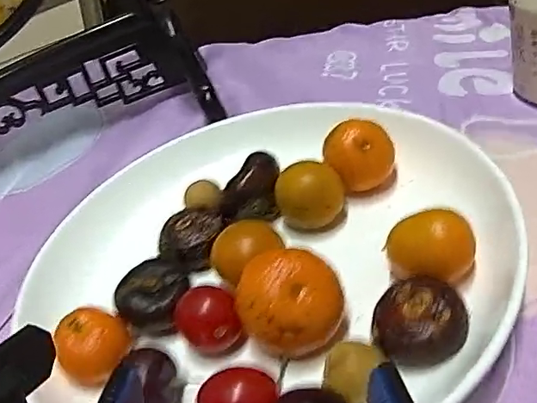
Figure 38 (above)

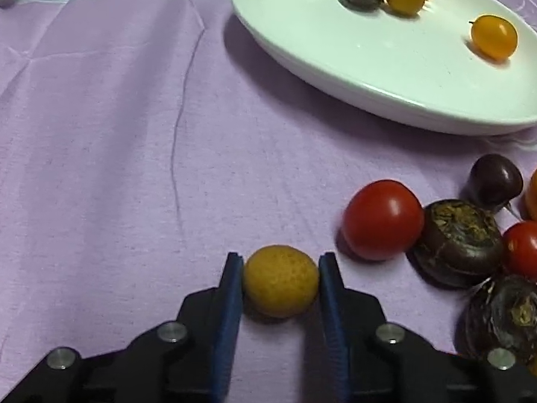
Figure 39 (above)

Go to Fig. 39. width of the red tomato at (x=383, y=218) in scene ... 34 mm.
